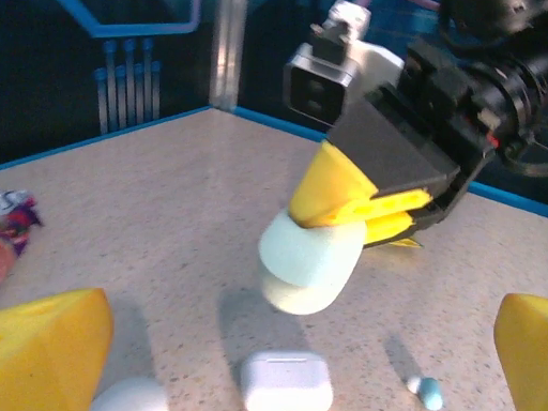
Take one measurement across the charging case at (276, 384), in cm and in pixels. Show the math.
Physical size: about 5.8 cm
Endpoints: (241, 384), (331, 384)
Size in pixels = 331 - 241 = 90 px
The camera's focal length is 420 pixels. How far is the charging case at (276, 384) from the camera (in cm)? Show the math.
Distance = focal length * physical size / size in pixels = 420 * 5.8 / 90 = 27.1 cm
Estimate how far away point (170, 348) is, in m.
0.300
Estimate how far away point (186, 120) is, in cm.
74.0
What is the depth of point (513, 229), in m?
0.540
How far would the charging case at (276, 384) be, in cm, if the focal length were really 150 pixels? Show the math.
Distance = focal length * physical size / size in pixels = 150 * 5.8 / 90 = 9.7 cm
